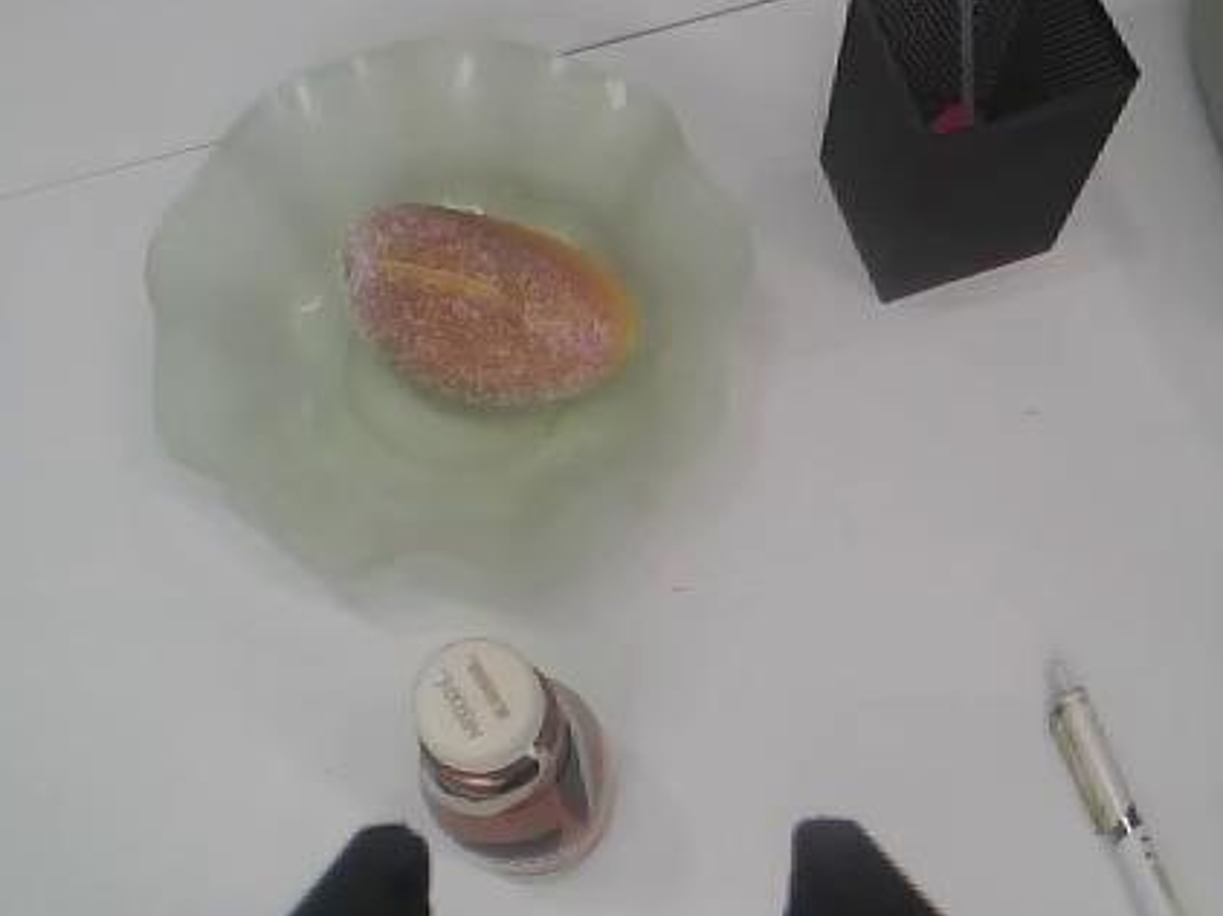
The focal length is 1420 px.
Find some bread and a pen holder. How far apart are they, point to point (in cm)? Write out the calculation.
Bread: at (479, 305), depth ≈ 49.8 cm
Pen holder: at (943, 207), depth ≈ 49.7 cm
Difference across the image ≈ 16.5 cm
Depth difference = 49.8 - 49.7 = 0.1 cm
Straight-line distance = √(difference across the image² + depth difference²) = √(16.5² + 0.1²) = 16.5 cm
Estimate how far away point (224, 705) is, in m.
0.521
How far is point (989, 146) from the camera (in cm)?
46.6
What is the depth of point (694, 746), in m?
0.506
